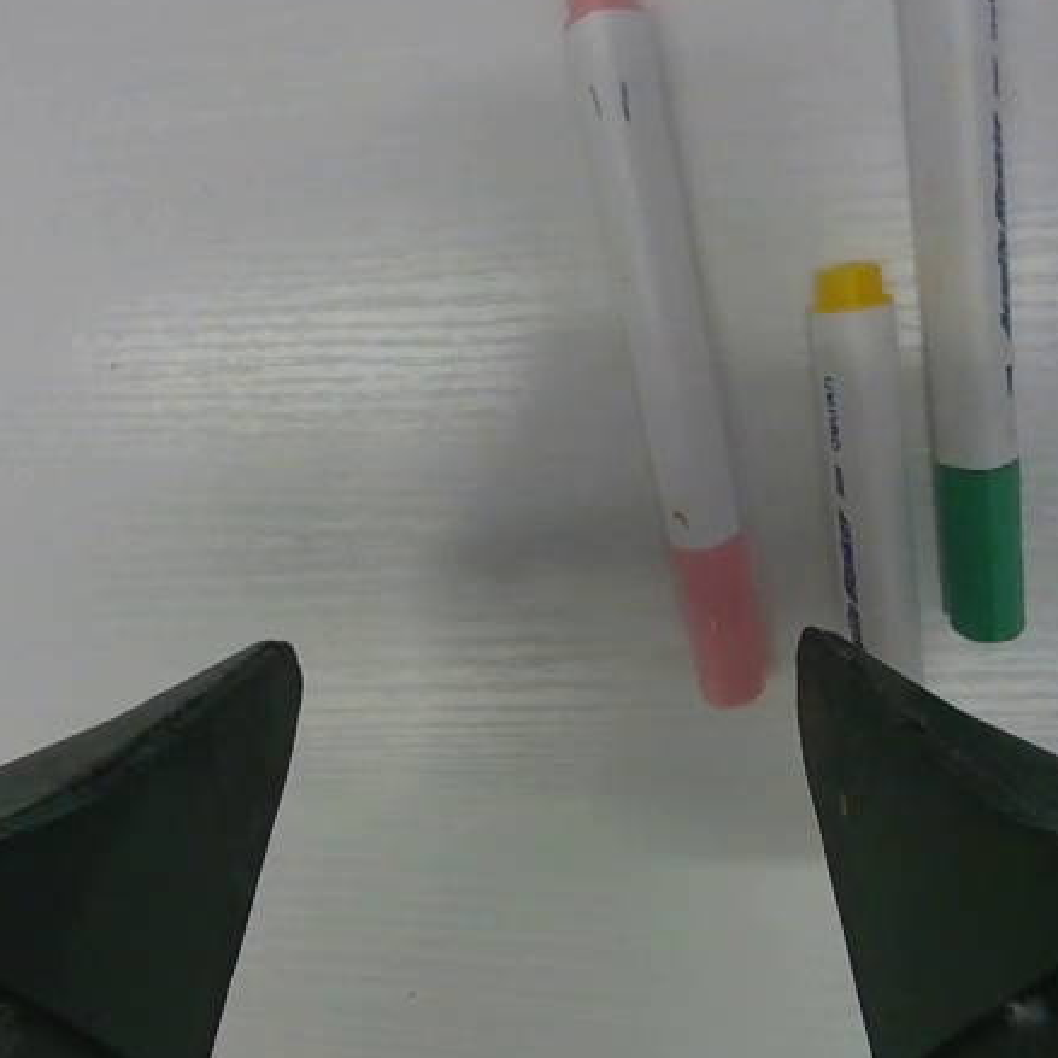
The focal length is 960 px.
Of the pair the pink-ended pen and the pink cap at pixel (731, 647), the one farther out is the pink cap.
